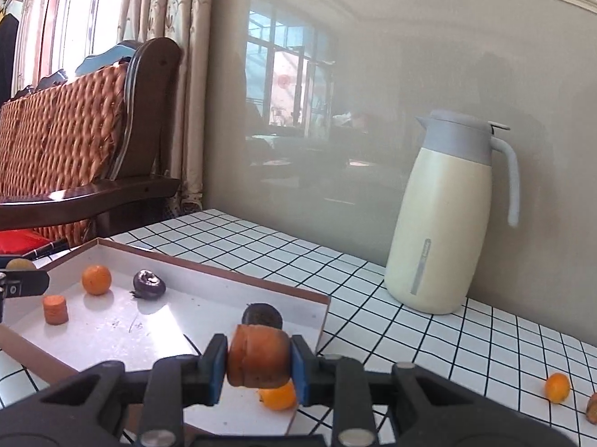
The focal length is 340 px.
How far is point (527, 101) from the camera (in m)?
0.347
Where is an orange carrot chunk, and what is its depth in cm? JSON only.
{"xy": [259, 361], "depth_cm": 12.0}
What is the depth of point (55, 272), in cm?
37.4
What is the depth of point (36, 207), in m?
0.485
